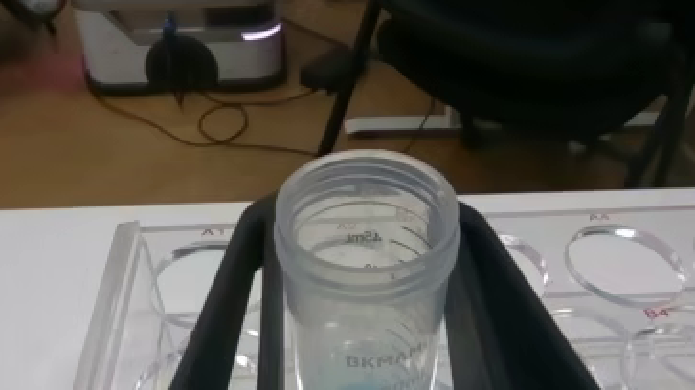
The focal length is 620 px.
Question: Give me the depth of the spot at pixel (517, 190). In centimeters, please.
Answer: 154.6 centimeters

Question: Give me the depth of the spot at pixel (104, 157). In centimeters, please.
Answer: 152.5 centimeters

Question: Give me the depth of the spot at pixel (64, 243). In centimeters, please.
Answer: 25.6 centimeters

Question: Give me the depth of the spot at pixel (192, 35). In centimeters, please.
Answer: 168.5 centimeters

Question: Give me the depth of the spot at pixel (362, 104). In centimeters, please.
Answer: 179.6 centimeters

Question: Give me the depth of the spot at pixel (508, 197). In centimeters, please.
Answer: 28.8 centimeters

